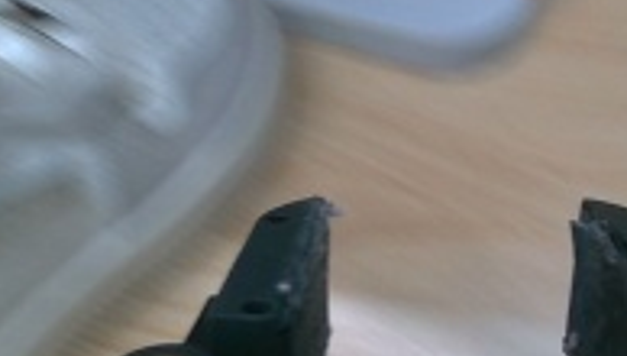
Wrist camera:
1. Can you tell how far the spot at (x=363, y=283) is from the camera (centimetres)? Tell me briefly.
About 16.0 cm.
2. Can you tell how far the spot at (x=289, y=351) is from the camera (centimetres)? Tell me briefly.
About 7.4 cm.
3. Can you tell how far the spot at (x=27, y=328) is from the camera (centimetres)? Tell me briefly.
About 16.0 cm.
